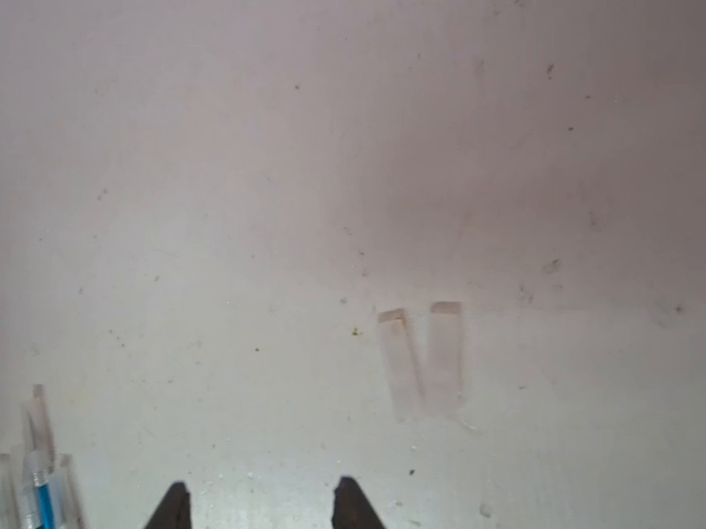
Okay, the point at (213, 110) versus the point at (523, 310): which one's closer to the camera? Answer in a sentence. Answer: In this photo, of the point at (213, 110) and the point at (523, 310), the one closer to the camera is the point at (523, 310).
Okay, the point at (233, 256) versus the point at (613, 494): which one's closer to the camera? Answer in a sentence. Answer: In this photo, of the point at (233, 256) and the point at (613, 494), the one closer to the camera is the point at (613, 494).
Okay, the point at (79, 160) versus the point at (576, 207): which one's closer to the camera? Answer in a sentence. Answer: In this photo, of the point at (79, 160) and the point at (576, 207), the one closer to the camera is the point at (576, 207).
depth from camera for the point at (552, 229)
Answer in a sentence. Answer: In camera coordinates, the point at (552, 229) has a depth of 190mm.
